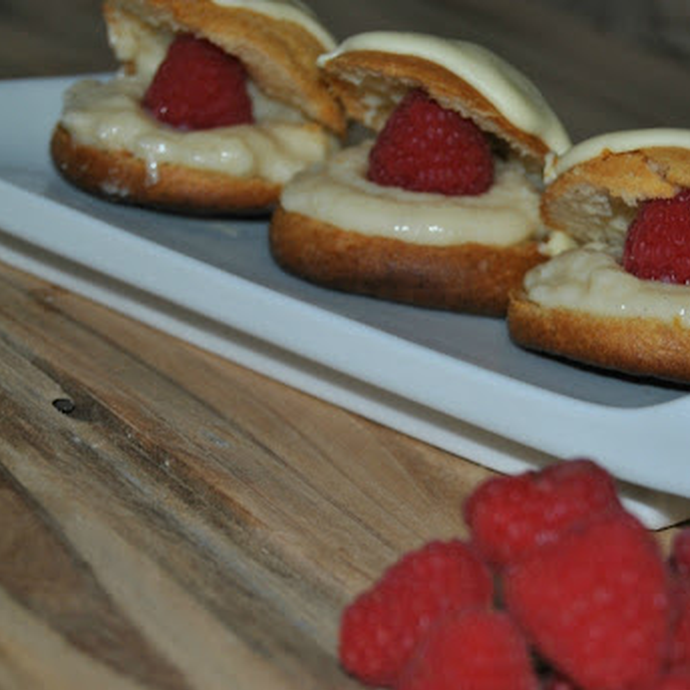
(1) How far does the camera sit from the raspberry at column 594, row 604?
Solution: ~34.7 centimeters
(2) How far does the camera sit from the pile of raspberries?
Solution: ~34.7 centimeters
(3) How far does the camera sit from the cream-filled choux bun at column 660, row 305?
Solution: ~44.1 centimeters
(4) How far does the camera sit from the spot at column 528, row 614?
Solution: ~35.1 centimeters
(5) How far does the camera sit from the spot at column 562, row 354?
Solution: ~45.4 centimeters
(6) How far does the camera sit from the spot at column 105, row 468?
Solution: ~41.3 centimeters
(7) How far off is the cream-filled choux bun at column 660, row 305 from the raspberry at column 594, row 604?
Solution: ~10.6 centimeters
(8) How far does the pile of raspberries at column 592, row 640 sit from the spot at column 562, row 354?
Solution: ~11.5 centimeters
